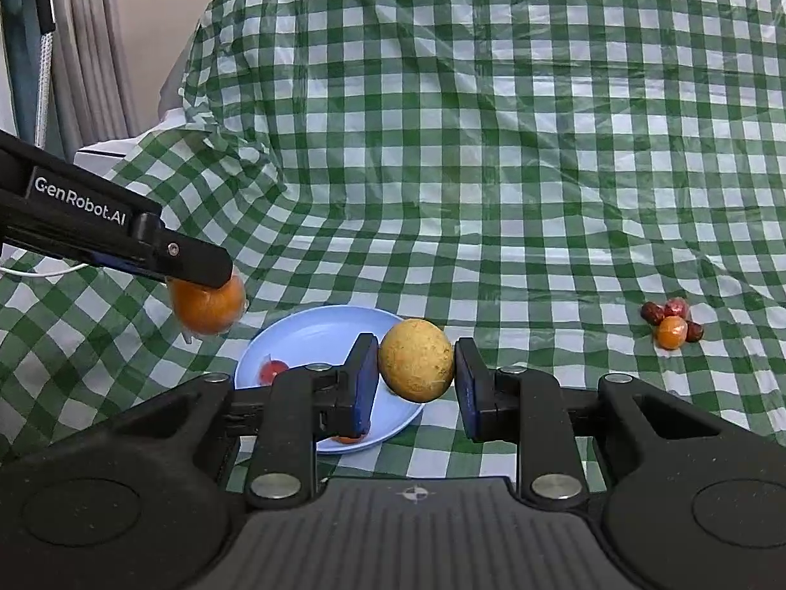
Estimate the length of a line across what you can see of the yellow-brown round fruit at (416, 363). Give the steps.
Actual size ≈ 2.5 cm
Edges: (416, 318), (416, 402)
Size in pixels = 402 - 318 = 84 px
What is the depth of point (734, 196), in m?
0.636
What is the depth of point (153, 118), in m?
1.069
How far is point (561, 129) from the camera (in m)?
0.700
